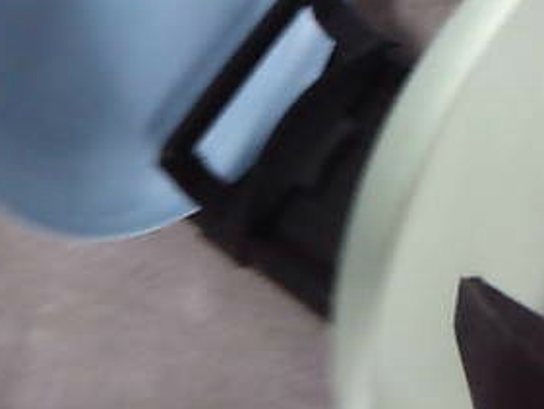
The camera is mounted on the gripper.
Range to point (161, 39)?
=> 34.6cm.
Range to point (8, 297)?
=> 40.3cm.
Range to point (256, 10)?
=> 36.2cm.
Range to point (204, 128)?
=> 33.4cm.
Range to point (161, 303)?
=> 38.7cm.
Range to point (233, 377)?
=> 37.1cm.
